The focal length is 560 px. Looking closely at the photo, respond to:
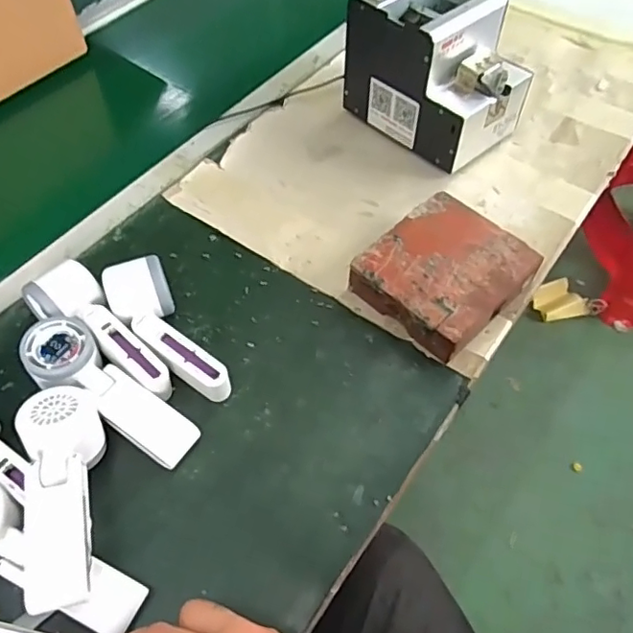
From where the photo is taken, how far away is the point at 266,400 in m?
0.509

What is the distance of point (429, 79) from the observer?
61.7 cm

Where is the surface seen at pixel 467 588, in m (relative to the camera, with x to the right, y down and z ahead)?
(0.308, 0.556, 1.133)

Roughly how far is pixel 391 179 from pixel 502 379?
0.807 metres

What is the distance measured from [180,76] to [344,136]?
1204mm

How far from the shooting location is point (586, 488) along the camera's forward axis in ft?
3.920

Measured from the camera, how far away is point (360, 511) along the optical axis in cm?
44.6

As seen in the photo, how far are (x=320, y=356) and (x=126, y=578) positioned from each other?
24.9 cm

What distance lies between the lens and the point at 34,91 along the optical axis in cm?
78.0

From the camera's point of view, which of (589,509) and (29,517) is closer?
(29,517)

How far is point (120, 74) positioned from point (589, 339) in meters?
1.215

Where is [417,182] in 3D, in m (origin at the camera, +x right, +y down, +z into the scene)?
(0.118, -0.156, 0.669)

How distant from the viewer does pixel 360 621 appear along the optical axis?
47.5 cm

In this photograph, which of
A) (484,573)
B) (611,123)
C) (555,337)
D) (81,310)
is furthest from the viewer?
(555,337)

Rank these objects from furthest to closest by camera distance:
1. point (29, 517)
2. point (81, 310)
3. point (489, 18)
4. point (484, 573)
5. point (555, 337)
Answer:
point (555, 337)
point (484, 573)
point (489, 18)
point (81, 310)
point (29, 517)

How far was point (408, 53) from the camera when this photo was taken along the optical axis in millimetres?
614

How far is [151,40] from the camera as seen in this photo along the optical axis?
1605 millimetres

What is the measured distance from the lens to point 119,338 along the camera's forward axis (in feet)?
1.638

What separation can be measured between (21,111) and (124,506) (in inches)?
23.63

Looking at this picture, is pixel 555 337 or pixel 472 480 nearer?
pixel 472 480

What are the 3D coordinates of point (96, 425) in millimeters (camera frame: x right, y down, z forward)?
(-182, 90, 456)

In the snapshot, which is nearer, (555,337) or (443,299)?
(443,299)

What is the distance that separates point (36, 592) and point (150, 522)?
0.099 m
